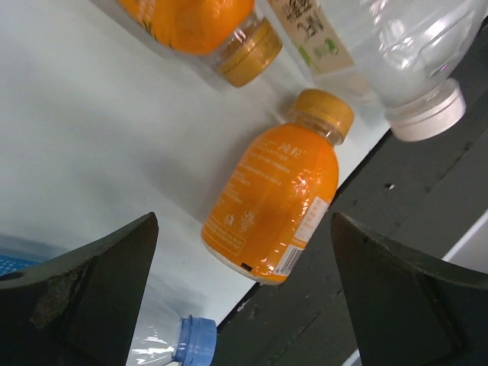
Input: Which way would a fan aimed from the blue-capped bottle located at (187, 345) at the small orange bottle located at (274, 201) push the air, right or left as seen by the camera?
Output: right
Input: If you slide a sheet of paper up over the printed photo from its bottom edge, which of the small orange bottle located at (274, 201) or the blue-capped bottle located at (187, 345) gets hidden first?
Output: the blue-capped bottle
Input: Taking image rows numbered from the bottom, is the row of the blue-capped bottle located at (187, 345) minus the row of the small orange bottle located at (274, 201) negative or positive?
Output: negative
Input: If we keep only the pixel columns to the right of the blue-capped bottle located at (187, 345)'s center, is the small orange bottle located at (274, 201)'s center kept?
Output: yes
